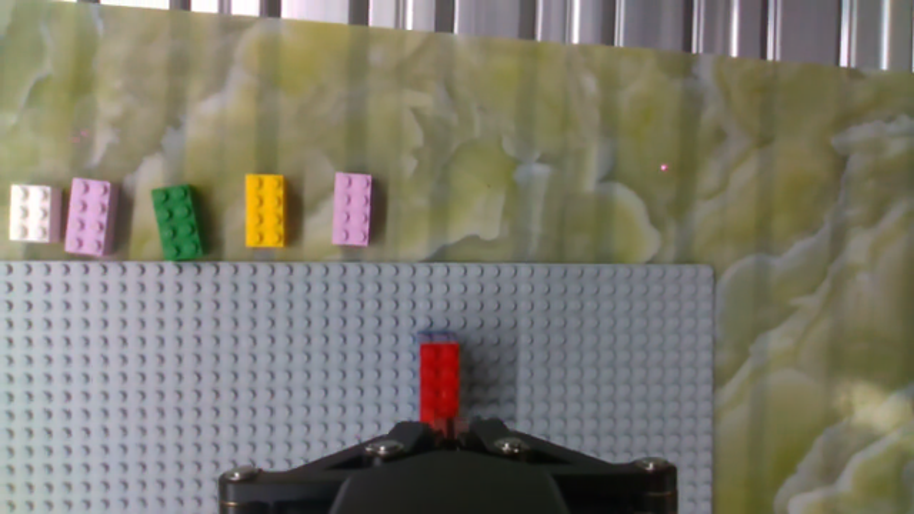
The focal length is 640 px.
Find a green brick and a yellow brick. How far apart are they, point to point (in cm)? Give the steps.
Green brick: at (173, 199), depth ≈ 28.0 cm
Yellow brick: at (264, 186), depth ≈ 28.3 cm
Gap across the image ≈ 3.9 cm
Depth gap = 28.3 − 28.0 = 0.3 cm
Distance = √(gap across the image² + depth gap²) = √(3.9² + 0.3²) = 3.9 cm
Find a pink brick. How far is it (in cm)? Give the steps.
Position in the image: (93, 193)
Edges: (87, 255), (96, 180)
Apparent size = √((96 − 87)² + (255 − 180)²) = 76 px
Actual size ≈ 3.2 cm
Depth = focal length × actual size / apparent size = 640 × 3.2 / 76 = 26.9 cm
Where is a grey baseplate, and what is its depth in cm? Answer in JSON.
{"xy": [189, 370], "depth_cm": 28.9}
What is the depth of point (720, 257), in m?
0.31
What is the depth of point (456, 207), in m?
0.30
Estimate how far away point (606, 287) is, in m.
0.30
